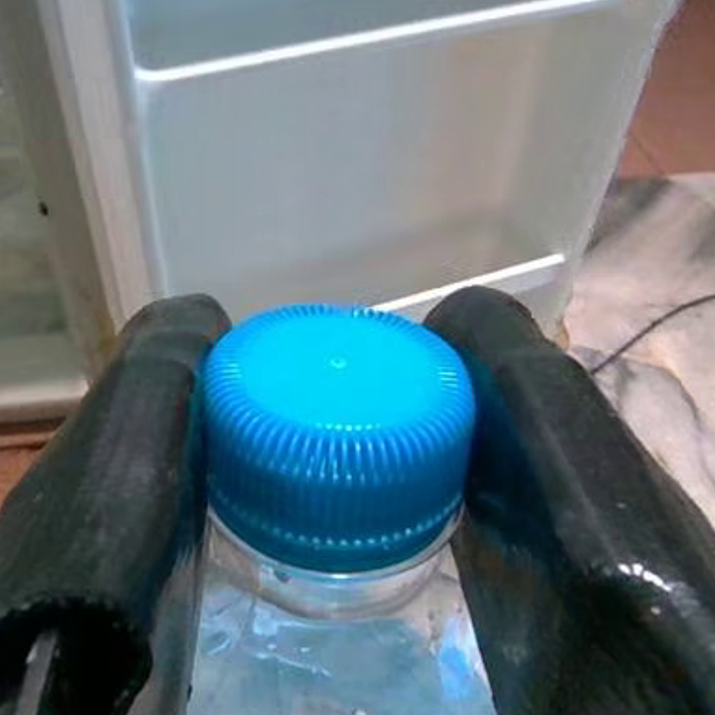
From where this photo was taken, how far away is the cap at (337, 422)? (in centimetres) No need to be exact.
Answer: It's roughly 7 cm from the lens.
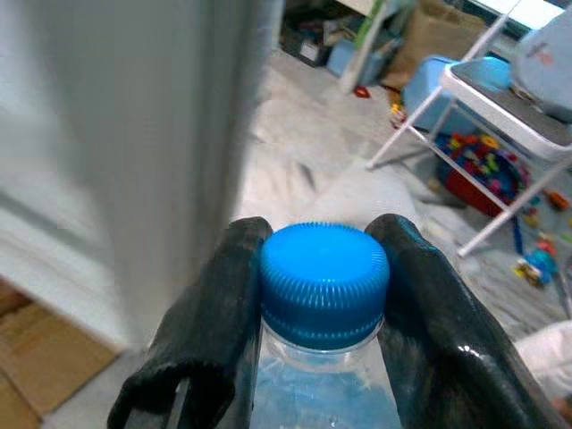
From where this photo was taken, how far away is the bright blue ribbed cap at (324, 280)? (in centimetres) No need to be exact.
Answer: It's roughly 7 cm from the lens.
